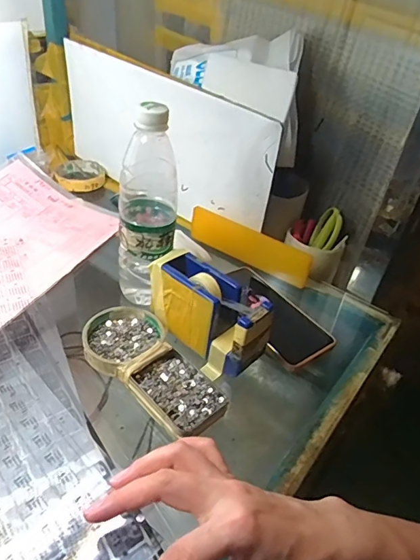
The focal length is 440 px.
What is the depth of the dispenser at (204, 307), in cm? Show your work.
Edges: (165, 254), (254, 362)
Actual span ≈ 14.7 cm
Span in pixels = √((254 − 165)² + (362 − 254)²) = 140 px
Depth = focal length × actual span ÷ span in pixels = 440 × 14.7 ÷ 140 = 46.2 cm
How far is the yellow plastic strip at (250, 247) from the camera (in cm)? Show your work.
Edges: (191, 220), (309, 273)
Actual span ≈ 18.2 cm
Span in pixels = √((309 − 191)² + (273 − 220)²) = 129 px
Depth = focal length × actual span ÷ span in pixels = 440 × 18.2 ÷ 129 = 62.1 cm
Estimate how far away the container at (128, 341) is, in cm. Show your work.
Edges: (89, 364), (154, 315)
Actual span ≈ 8.6 cm
Span in pixels = √((154 − 89)² + (364 − 315)²) = 81 px
Depth = focal length × actual span ÷ span in pixels = 440 × 8.6 ÷ 81 = 46.7 cm
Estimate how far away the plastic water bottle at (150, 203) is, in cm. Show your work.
Edges: (146, 101), (146, 306)
Actual span ≈ 22.3 cm
Span in pixels = 306 − 101 = 205 px
Depth = focal length × actual span ÷ span in pixels = 440 × 22.3 ÷ 205 = 47.9 cm
